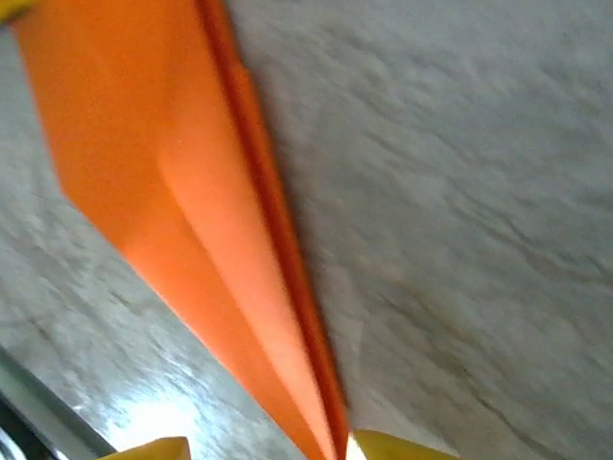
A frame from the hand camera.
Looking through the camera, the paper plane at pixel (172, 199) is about 131 mm away.
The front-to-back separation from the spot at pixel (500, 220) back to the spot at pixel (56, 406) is 174 mm.
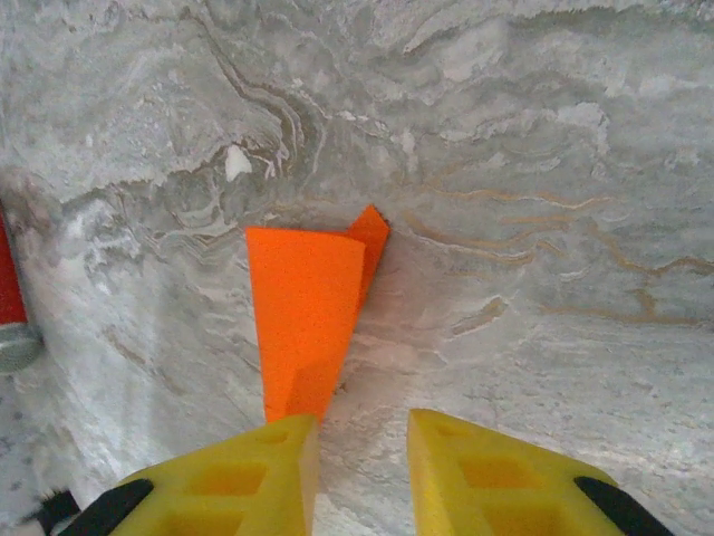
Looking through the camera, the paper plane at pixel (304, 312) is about 193 mm away.
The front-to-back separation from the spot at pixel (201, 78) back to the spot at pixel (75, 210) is 129 mm.
